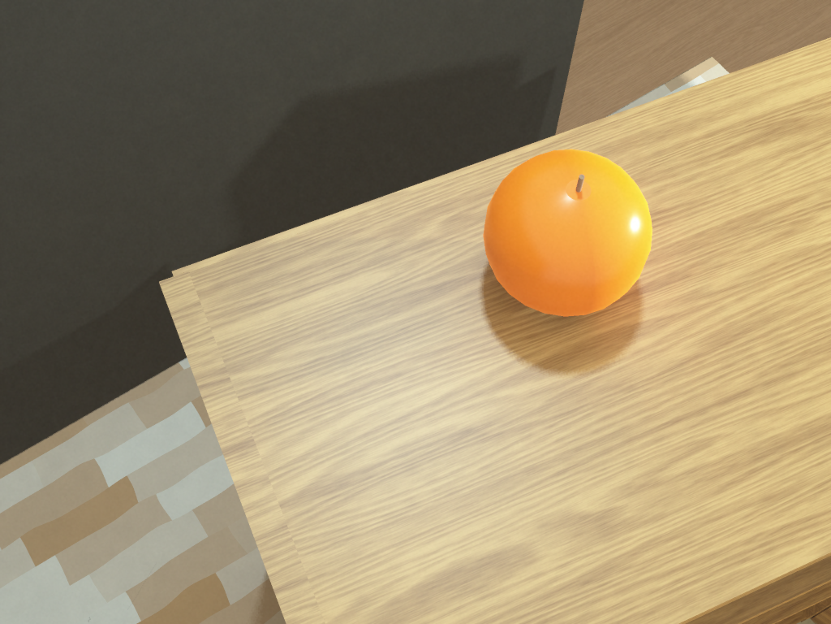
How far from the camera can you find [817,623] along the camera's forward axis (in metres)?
0.964

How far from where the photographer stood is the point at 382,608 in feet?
1.502

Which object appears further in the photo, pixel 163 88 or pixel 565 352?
pixel 163 88

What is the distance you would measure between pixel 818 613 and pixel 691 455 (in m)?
0.552

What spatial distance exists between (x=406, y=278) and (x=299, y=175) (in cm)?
87.5

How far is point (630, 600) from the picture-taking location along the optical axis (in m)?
0.461

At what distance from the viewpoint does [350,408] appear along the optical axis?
0.500 m

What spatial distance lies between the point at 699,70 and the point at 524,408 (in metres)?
0.880

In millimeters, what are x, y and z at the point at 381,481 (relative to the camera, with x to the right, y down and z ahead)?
(-15, 77, 484)

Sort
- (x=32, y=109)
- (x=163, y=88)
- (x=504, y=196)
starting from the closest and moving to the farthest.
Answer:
(x=504, y=196), (x=32, y=109), (x=163, y=88)

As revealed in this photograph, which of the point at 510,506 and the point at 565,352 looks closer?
the point at 510,506

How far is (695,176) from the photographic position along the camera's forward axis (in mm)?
564

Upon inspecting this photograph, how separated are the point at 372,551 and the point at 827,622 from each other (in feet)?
2.098

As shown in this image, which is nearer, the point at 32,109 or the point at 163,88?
the point at 32,109

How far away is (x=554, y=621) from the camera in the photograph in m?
0.456

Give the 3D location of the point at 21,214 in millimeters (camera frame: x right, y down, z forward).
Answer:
(-415, -103, 1127)

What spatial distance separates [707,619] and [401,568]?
24.6 centimetres

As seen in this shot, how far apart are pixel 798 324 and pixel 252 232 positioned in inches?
39.00

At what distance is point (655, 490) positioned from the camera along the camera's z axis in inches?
19.05

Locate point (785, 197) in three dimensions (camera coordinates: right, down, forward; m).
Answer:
(0.194, -0.060, 0.559)

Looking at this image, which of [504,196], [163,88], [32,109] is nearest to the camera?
[504,196]

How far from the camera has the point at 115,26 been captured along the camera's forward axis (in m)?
1.004

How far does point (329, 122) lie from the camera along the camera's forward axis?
1.331 metres
